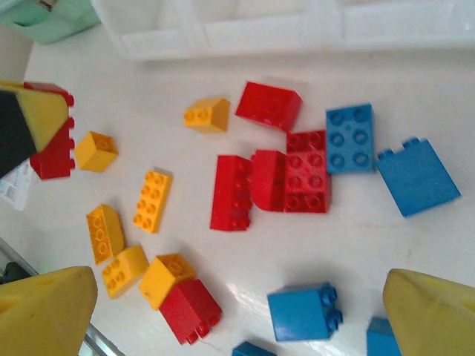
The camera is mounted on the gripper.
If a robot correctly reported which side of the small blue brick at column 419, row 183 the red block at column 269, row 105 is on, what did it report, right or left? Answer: left
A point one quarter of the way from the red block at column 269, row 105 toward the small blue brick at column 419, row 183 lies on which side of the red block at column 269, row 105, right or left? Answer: right
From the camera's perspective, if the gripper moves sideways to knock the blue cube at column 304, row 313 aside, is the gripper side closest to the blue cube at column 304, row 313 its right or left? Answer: right
